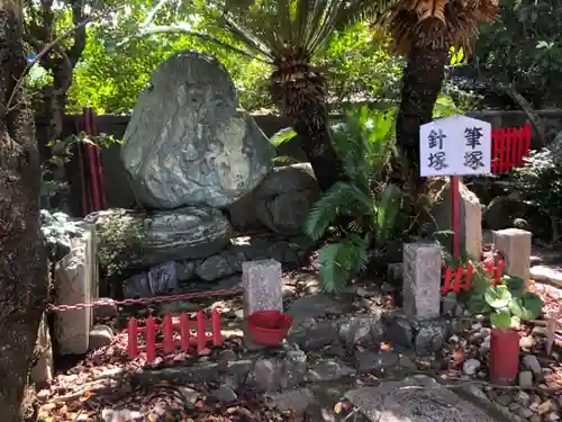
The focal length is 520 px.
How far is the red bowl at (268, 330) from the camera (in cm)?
414.5
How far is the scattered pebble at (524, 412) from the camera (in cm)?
378.6
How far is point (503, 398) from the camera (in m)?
3.936
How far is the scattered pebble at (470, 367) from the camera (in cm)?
429.7
